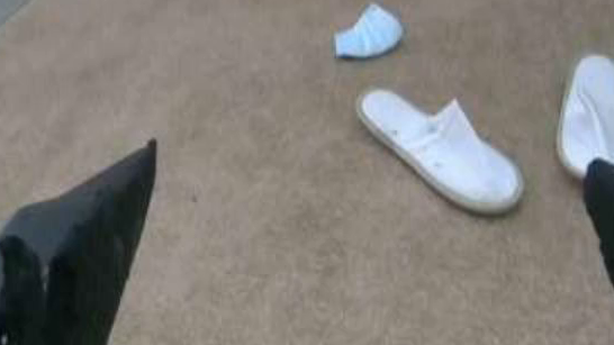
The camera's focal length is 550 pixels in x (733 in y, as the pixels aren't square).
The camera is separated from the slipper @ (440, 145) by 28.5 inches.
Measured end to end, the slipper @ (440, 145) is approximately 9.4 inches.
